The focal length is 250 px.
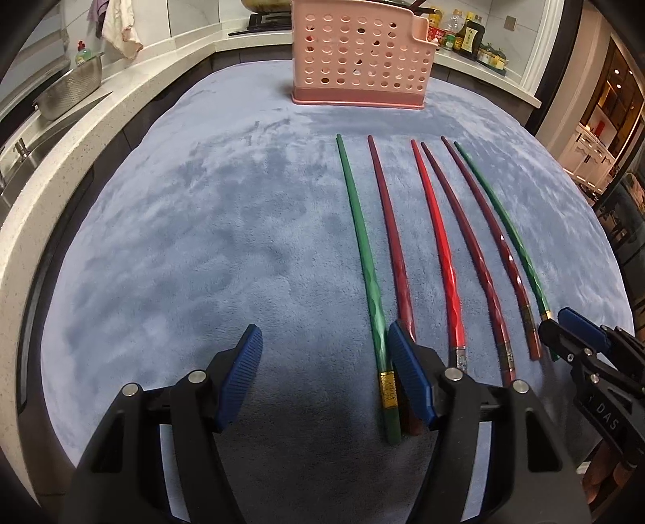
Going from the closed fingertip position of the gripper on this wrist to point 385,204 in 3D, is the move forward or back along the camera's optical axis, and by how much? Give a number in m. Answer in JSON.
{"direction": "forward", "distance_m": 0.038}

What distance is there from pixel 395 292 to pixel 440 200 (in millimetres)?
94

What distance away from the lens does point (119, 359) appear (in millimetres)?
103

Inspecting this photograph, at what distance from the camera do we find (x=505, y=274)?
0.15 meters

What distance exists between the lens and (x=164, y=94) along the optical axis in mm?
326

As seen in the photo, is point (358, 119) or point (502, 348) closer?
point (502, 348)

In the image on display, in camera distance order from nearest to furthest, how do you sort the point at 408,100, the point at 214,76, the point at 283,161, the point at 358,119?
the point at 283,161 < the point at 358,119 < the point at 408,100 < the point at 214,76

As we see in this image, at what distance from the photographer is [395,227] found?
0.16m

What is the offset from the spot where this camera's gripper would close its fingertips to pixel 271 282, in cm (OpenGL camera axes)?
(-2.8, 2.3, -0.5)

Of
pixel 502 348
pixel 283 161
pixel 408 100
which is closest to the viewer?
pixel 502 348

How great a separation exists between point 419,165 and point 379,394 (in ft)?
0.61

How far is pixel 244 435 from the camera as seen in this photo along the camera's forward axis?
0.09 metres

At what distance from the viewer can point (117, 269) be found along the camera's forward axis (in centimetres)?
12.7

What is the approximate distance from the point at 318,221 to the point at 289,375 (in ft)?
0.31

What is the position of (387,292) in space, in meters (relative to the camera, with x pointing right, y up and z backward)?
(0.036, -0.017, -0.137)

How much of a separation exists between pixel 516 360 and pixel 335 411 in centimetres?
11.9

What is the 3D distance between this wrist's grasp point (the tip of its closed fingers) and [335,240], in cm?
5.3

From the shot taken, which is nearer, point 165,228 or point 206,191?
point 165,228

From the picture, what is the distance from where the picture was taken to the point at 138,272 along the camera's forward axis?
129 mm

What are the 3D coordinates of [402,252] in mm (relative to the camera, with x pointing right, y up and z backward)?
(49, 5, -148)

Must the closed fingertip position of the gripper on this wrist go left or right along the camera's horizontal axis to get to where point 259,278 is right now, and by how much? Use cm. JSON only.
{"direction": "left", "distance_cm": 3.5}

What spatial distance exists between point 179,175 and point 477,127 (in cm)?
37.4

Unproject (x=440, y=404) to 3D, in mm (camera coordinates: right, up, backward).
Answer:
(37, -45, -62)

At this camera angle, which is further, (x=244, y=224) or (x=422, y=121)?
(x=422, y=121)

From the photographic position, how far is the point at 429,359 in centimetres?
8.4

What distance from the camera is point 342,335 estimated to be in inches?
4.85

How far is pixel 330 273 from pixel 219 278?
0.211 feet
